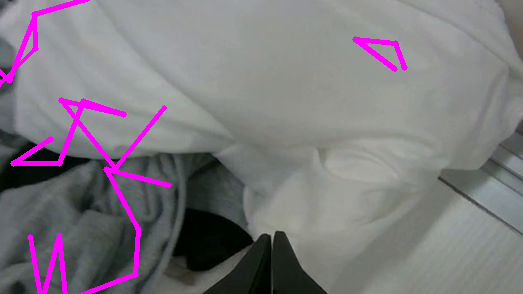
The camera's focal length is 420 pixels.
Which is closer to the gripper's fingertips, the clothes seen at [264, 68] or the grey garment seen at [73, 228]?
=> clothes
